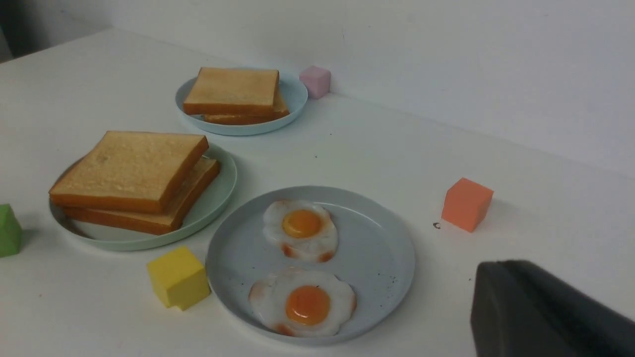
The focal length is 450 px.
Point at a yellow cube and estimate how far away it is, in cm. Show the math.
Pixel: (178, 284)
Opposite edges: (166, 254), (192, 305)
Size in the image = √((192 − 166)² + (305 − 254)²) = 57 px
True size ≈ 4.9 cm
Distance = focal length × true size ÷ size in the image = 450 × 4.9 ÷ 57 = 38.7 cm
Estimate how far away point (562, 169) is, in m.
0.555
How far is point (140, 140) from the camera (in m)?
0.502
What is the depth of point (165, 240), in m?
0.429
